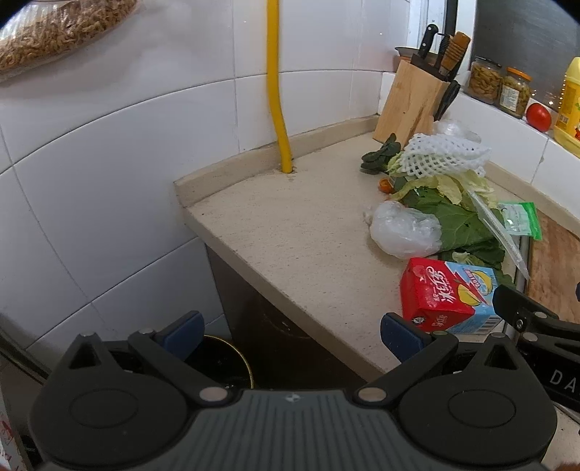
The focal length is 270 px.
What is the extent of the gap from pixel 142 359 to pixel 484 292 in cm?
28.4

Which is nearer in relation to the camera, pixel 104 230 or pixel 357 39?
pixel 104 230

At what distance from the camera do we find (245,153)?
0.422 m

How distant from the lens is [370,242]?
32.9 centimetres

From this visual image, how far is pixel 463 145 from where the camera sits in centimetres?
26.1

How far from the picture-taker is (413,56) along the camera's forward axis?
0.405m

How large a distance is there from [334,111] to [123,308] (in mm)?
576

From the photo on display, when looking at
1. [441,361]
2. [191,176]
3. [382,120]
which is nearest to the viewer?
[441,361]

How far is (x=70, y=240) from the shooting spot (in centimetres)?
27.3

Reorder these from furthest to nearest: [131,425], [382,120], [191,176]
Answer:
[382,120]
[191,176]
[131,425]

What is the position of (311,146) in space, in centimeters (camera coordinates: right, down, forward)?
(4.0, -21.2, 51.7)

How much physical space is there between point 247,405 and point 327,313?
20.6cm

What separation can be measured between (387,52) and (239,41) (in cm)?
45.8

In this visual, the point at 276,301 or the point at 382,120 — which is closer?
the point at 276,301

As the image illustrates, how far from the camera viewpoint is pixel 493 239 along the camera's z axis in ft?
0.964

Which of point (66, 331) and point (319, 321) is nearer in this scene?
point (319, 321)

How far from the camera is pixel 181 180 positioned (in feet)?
1.188

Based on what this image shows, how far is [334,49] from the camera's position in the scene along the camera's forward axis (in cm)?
42.2

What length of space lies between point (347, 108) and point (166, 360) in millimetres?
628

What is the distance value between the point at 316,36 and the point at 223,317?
64.1 cm

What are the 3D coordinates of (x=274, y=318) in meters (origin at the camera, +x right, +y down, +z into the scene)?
(-0.033, 0.128, 0.511)

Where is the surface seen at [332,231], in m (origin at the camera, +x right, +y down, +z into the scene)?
(0.052, -0.026, 0.344)

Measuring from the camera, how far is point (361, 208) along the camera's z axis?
38.3 centimetres
